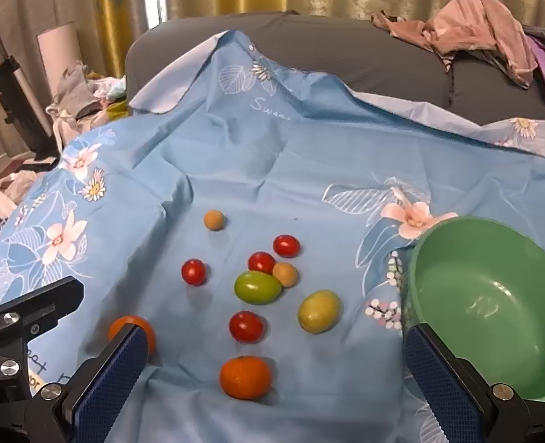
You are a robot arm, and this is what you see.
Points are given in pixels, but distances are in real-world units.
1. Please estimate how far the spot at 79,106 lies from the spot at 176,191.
roughly 50.7 cm
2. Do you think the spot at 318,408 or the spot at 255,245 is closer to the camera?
the spot at 318,408
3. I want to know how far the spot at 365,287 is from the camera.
roughly 31.5 cm
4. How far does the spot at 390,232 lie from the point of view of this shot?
roughly 33.3 cm
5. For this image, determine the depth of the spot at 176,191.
roughly 39.5 cm
